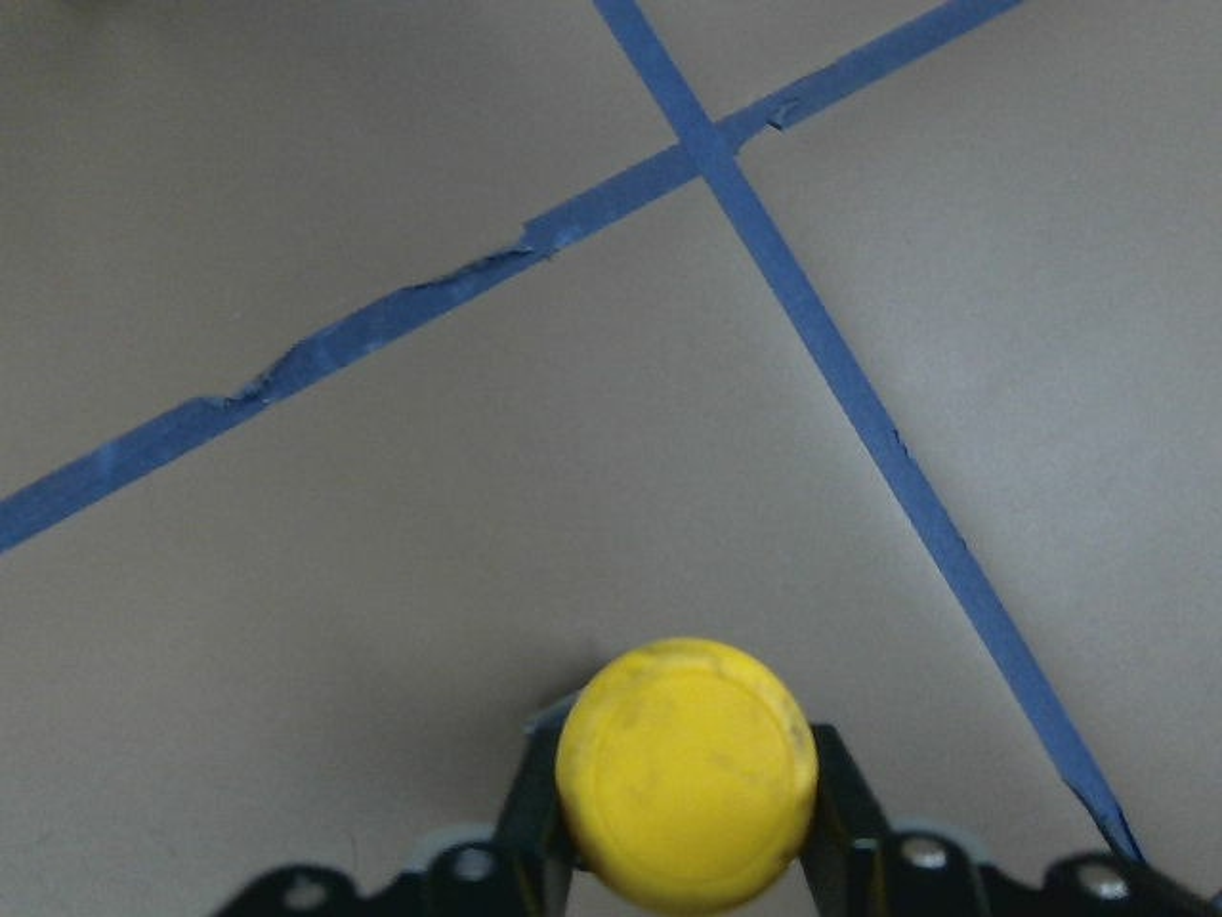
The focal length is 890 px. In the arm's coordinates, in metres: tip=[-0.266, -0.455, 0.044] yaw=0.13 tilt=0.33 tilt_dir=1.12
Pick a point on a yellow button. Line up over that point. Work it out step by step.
Yellow button: at (684, 759)
Going straight down, the gripper lands at: (680, 778)
Gap right in the picture ≈ -0.005 m
Gap up in the picture ≈ 0.008 m
Picture right, in the arm's axes = (cos(yaw), sin(yaw)) = (cos(0.13), sin(0.13)) = (0.992, 0.130)
Picture up, in the arm's axes = (-sin(yaw), cos(yaw)) = (-0.130, 0.992)
Move = gap right * picture right + gap up * picture up = -0.005 * (0.992, 0.130) + 0.008 * (-0.130, 0.992) = (-0.006, 0.007) m
New position = tip + move = (-0.266, -0.455) + (-0.006, 0.007) = (-0.272, -0.448) m
Distance to move = sqrt((-0.006)^2 + 0.007^2) = 0.009 m
Already lined up (within 0.02 m)? 0.009 < 0.02, so yes
